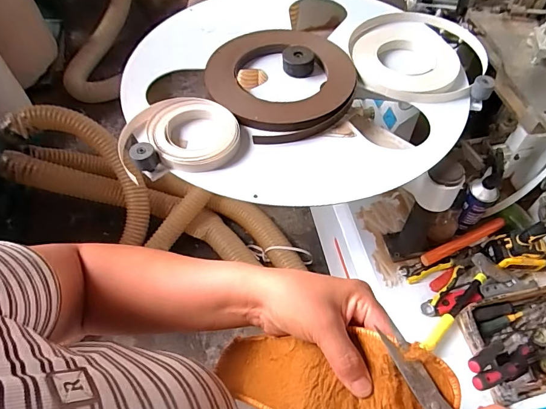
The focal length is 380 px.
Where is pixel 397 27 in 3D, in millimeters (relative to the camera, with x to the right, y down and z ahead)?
(318, -443, 959)

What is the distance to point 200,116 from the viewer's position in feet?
2.558

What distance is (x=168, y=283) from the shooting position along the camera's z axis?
35.7 cm

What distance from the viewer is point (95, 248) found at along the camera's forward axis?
0.405m

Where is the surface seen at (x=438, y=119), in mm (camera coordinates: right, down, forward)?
(344, -175, 766)

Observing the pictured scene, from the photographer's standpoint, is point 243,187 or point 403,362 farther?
point 243,187

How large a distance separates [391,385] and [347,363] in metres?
0.037

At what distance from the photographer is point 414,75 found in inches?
32.18

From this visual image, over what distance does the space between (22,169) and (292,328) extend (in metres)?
1.555

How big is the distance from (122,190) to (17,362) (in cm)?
155.9

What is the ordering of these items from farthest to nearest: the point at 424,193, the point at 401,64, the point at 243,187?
the point at 401,64, the point at 424,193, the point at 243,187

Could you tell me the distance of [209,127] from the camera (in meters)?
0.764

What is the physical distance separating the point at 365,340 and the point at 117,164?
1.620 metres

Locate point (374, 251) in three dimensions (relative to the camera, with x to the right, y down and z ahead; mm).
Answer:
(272, 126, 980)

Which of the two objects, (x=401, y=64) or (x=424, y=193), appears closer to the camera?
(x=424, y=193)

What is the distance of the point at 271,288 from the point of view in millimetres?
313

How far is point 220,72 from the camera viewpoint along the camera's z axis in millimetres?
855

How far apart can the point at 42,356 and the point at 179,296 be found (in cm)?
12.0

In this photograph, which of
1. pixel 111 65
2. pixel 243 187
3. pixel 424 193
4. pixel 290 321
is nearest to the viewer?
pixel 290 321

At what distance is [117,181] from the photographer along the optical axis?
5.640ft

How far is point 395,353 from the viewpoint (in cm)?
27.4

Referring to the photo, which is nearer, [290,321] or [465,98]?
[290,321]

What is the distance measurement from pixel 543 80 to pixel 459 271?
0.491 meters
